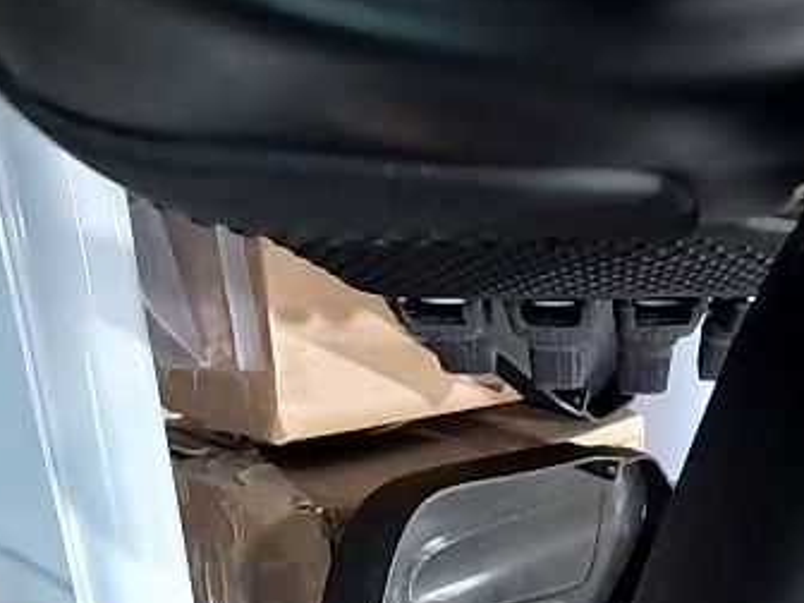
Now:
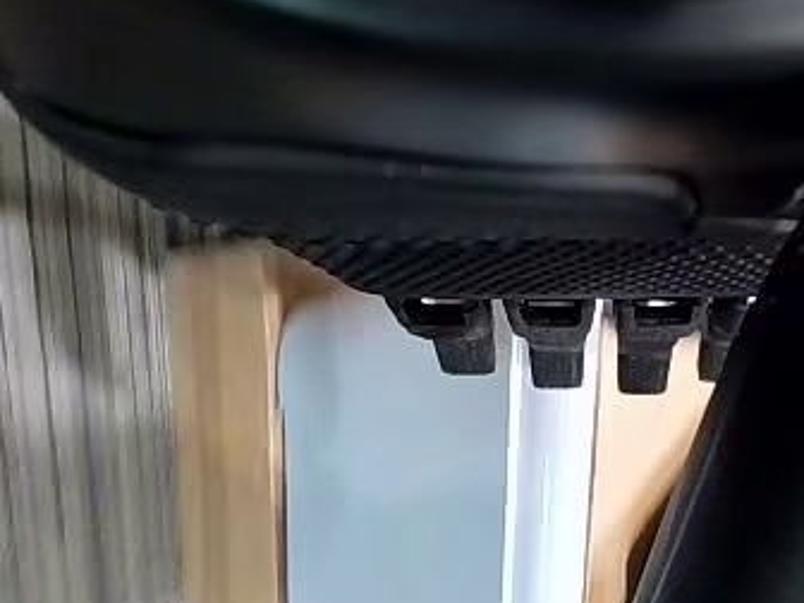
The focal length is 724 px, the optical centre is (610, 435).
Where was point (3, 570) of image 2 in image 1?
out of view
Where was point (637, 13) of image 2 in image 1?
on the gripper
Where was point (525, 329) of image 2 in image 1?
on the gripper
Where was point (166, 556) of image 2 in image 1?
out of view
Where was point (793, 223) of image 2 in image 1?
on the gripper
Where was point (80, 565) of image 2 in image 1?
out of view
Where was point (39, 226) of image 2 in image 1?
out of view
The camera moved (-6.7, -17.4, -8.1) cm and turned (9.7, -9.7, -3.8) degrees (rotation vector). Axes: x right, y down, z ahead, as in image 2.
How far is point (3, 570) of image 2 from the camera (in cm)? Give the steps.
Match in image 1: out of view, so can't triangulate
Depth by eye ≈ 51.4 cm
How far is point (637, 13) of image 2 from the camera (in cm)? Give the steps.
Match in image 1: it moves with the camera, so can't triangulate
Depth by eye ≈ 4.5 cm
